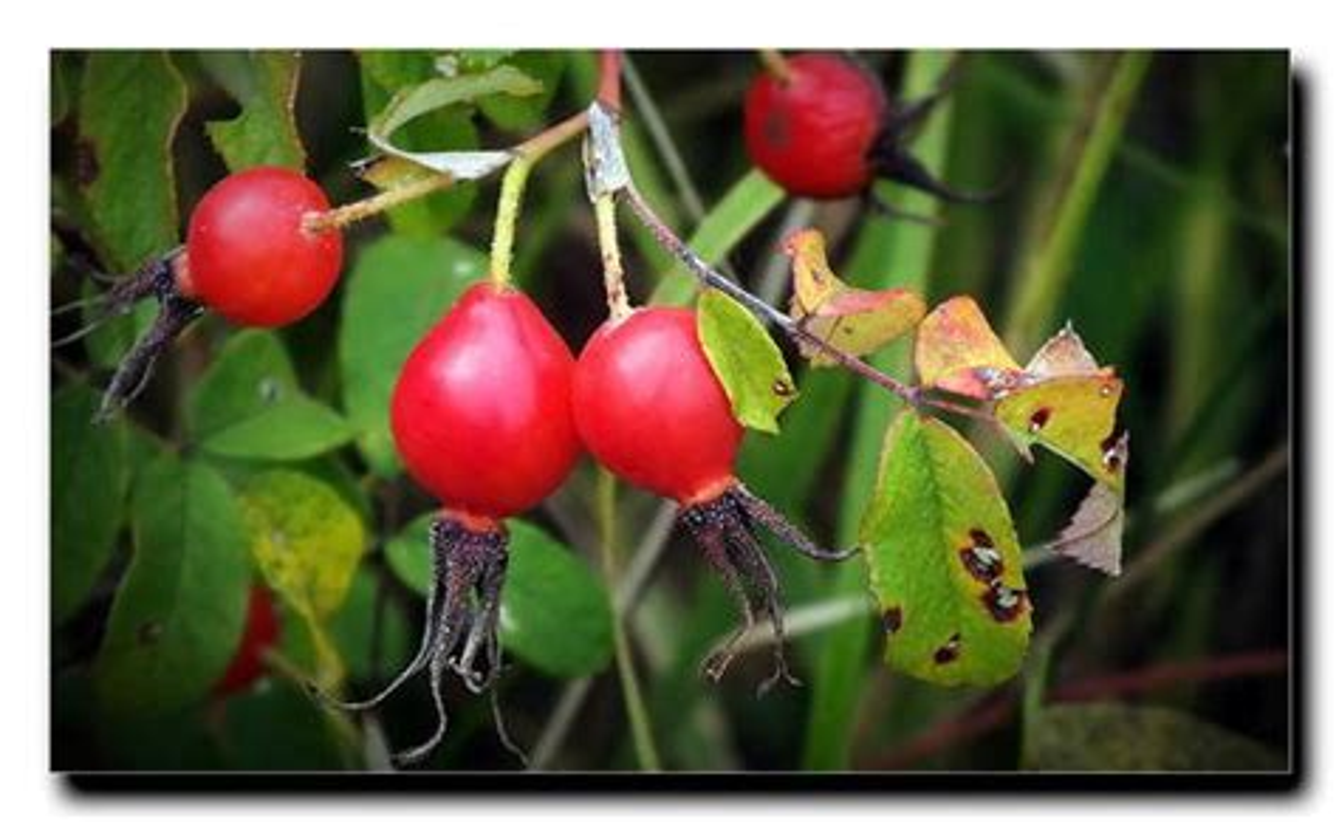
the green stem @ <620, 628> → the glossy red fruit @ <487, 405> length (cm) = 7.4
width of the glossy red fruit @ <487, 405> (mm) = 14
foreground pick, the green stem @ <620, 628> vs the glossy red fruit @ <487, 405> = glossy red fruit
